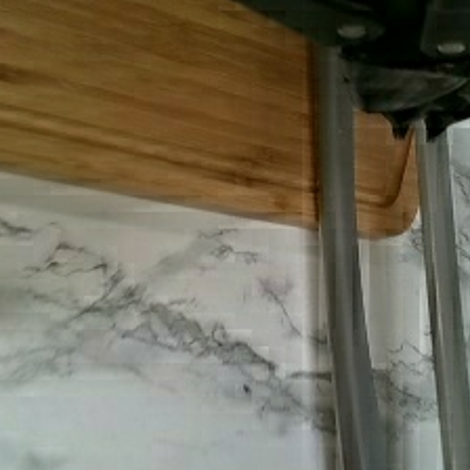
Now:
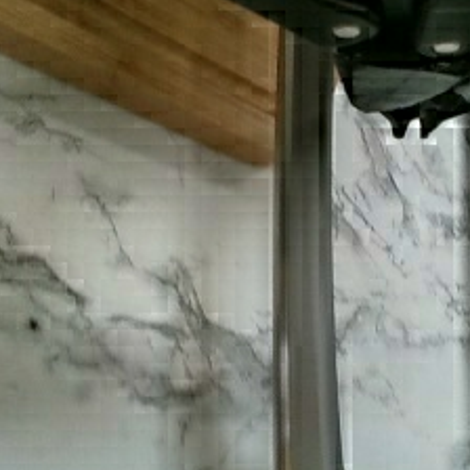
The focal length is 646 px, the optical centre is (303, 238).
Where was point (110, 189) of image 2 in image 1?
[278, 284]
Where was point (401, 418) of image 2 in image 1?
out of view
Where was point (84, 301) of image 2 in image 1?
[274, 366]
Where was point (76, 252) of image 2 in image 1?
[265, 334]
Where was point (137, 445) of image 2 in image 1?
[322, 459]
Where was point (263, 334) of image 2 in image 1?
[396, 367]
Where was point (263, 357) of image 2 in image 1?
[397, 384]
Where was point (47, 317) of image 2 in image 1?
[253, 382]
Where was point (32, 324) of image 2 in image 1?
[245, 388]
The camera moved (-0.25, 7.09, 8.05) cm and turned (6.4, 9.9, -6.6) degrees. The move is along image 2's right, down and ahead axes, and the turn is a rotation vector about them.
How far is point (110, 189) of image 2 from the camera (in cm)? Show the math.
Match in image 1: (278, 284)
Lens distortion: small
Without the rotation = (278, 284) rotated by (-6.4, -9.9, 6.6) degrees = (154, 349)
Parallax in y = 349 − 189 = 160 px
Pixels from centre = 349 − 238 = 111 px
Depth = (focal length × move down − pixels from centre × move ahead) / parallax = (646 × 7.09 − 111 × 8.05) / 160 = (4580.14 − 893.55) / 160 = 3686.59 / 160 = 23.0 cm
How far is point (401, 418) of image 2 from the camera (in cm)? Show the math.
Match in image 1: out of view, so can't triangulate
Depth by eye ≈ 30.1 cm
